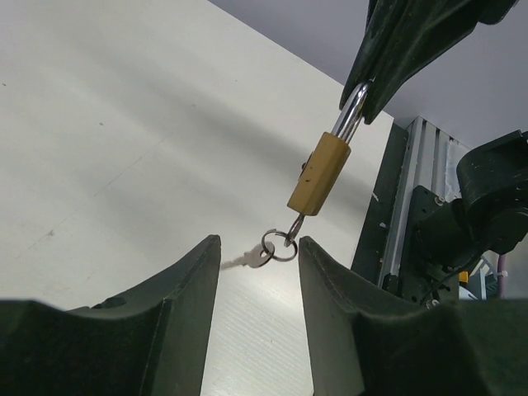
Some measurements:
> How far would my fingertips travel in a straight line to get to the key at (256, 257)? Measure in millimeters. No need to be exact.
152 mm.
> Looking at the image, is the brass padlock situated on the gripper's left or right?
Right.
